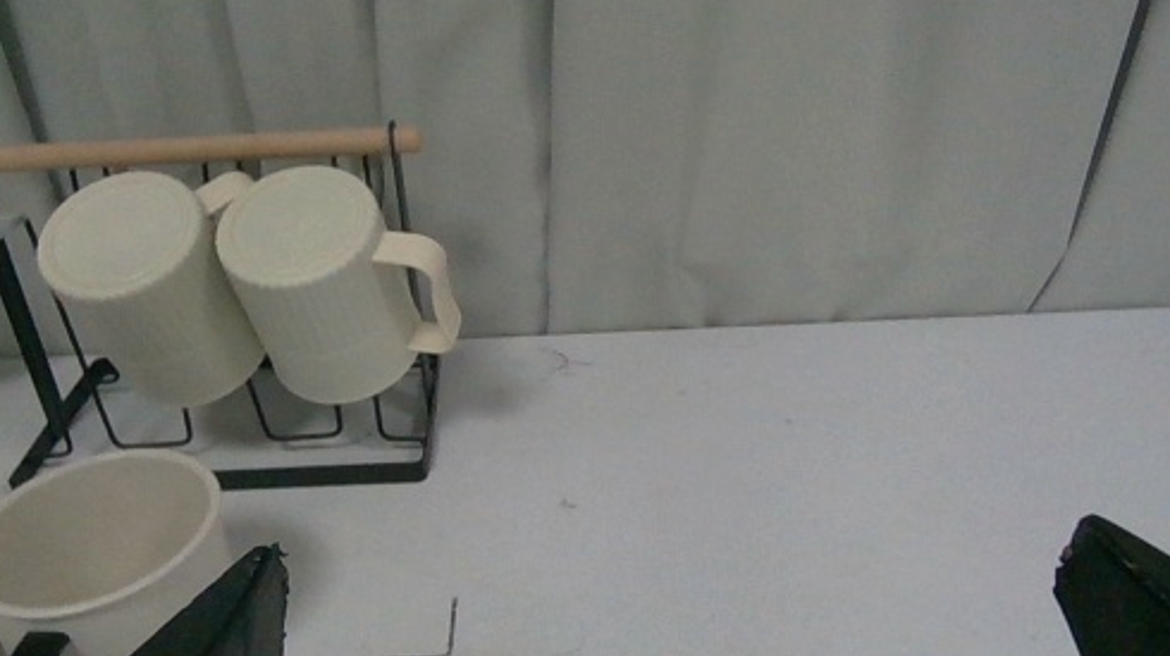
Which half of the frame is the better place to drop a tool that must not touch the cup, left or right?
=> right
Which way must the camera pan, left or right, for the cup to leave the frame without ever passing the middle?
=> right
